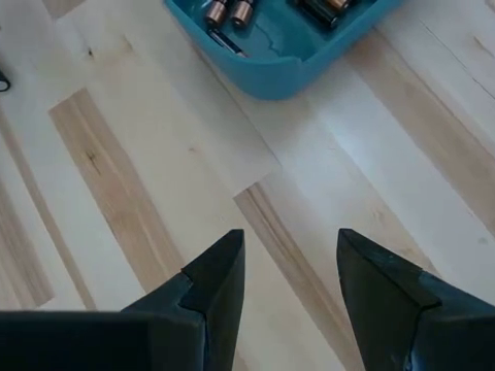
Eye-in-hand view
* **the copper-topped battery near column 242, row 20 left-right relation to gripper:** left
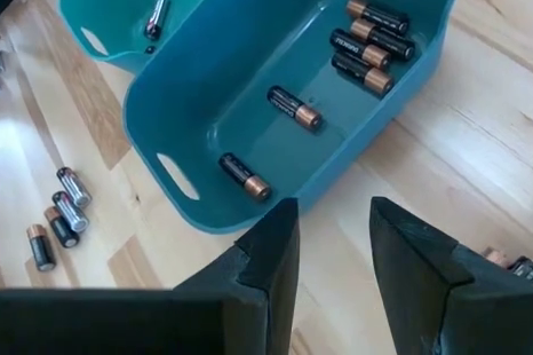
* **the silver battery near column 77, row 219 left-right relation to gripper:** left
